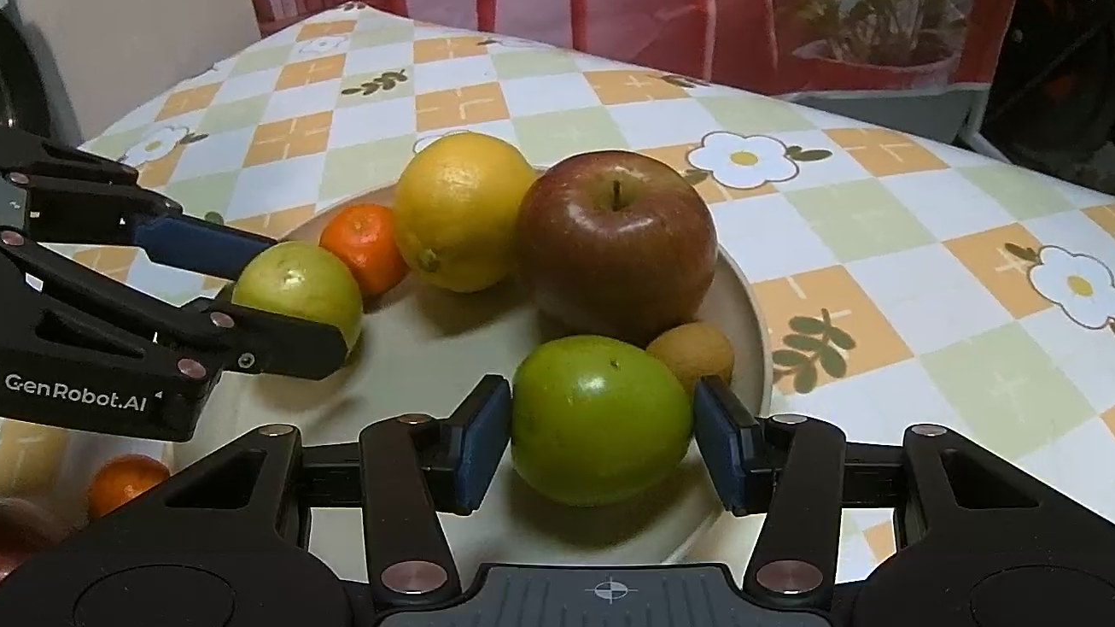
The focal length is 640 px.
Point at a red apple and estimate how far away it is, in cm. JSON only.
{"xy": [615, 231], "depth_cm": 18.6}
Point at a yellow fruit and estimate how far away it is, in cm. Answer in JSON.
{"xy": [459, 193], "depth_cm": 21.0}
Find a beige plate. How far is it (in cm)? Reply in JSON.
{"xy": [426, 347], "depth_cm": 21.9}
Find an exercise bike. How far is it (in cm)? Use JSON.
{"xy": [1076, 84], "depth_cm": 90.2}
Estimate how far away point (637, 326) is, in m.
0.19
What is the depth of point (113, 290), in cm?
12.2
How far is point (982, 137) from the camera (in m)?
1.12
